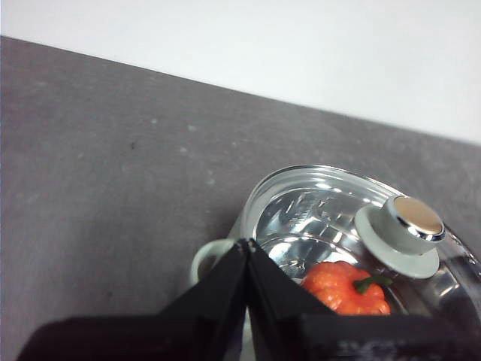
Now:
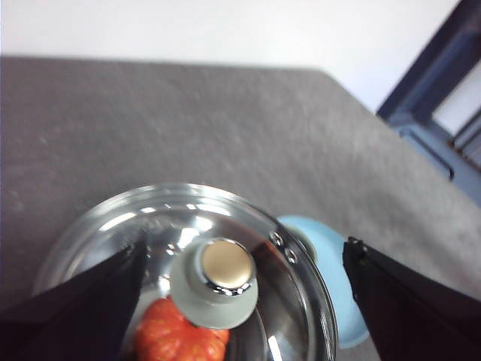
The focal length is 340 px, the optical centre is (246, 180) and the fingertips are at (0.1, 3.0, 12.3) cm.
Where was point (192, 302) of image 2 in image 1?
[377, 242]
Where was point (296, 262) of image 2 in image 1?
[474, 266]
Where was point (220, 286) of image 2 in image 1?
[412, 226]
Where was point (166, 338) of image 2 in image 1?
[332, 288]
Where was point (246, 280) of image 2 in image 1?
[436, 231]
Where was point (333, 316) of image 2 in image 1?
out of view
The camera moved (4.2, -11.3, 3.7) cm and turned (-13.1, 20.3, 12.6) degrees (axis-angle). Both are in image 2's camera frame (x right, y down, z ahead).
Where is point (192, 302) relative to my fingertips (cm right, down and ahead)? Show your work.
In image 1: (377, 242)
Lens distortion: small
With the camera's turn undone = (377, 242) rotated by (13.1, -20.3, -12.6) degrees = (252, 147)
Shift in y = 147 - 302 = -155 px
Pixels from centre = 147 - 180 = -33 px
Depth = (focal length * move down - pixels from centre * move ahead) / shift = (340 * (-11.3) - (-33) * 3.7) / (-155) = (-3842 - (-122.1)) / (-155) = -3719.9 / (-155) = 24.0 cm
Right of the camera = (x - centre x) * depth / focal length = (192 - 246) * 24.0 / 340 = -3.8 cm
Down from the camera = (y - centre y) * depth / focal length = (302 - 180) * 24.0 / 340 = 8.6 cm
Offset = (right, down, depth) - fingertips = (-3.8, 8.6, 24.0) - (0.1, 3.0, 12.3) = (-3.9, 5.6, 11.7) cm
If I closed now, would that point be between the fingertips? no
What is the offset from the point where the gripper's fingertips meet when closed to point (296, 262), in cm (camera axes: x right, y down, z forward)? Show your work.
In image 1: (474, 266)
Lens distortion: small
With the camera's turn undone = (474, 266) rotated by (13.1, -20.3, -12.6) degrees = (329, 149)
Shift in y = 149 - 262 = -113 px
Pixels from centre = 149 - 180 = -31 px
Depth = (focal length * move down - pixels from centre * move ahead) / shift = (340 * (-11.3) - (-31) * 3.7) / (-113) = (-3842 - (-114.7)) / (-113) = -3727.3 / (-113) = 33.0 cm
Right of the camera = (x - centre x) * depth / focal length = (296 - 246) * 33.0 / 340 = 4.9 cm
Down from the camera = (y - centre y) * depth / focal length = (262 - 180) * 33.0 / 340 = 8.0 cm
Offset = (right, down, depth) - fingertips = (4.9, 8.0, 33.0) - (0.1, 3.0, 12.3) = (4.8, 5.0, 20.7) cm
If I closed now, would that point be between the fingertips? no
